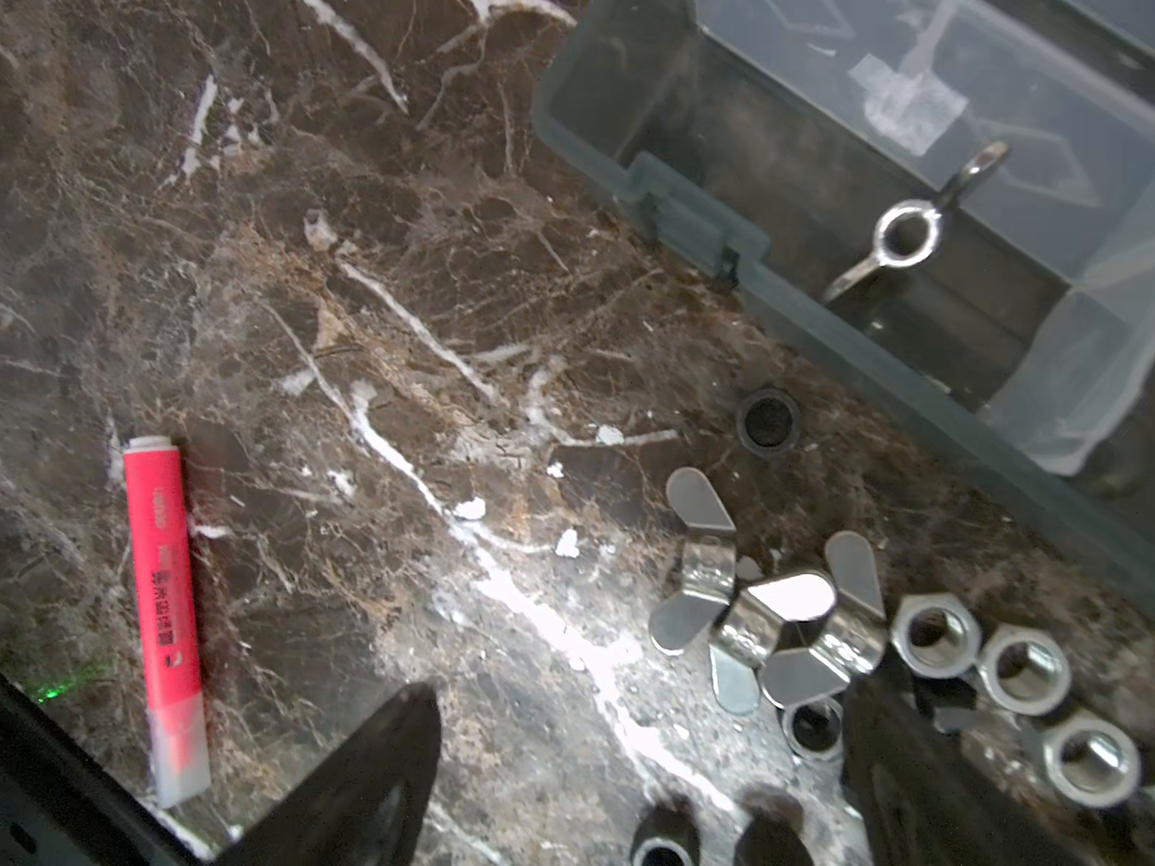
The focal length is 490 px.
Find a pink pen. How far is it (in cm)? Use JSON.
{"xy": [150, 455], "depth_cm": 18.9}
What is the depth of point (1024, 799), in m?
0.152
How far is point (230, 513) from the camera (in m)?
0.198
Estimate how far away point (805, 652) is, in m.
0.149
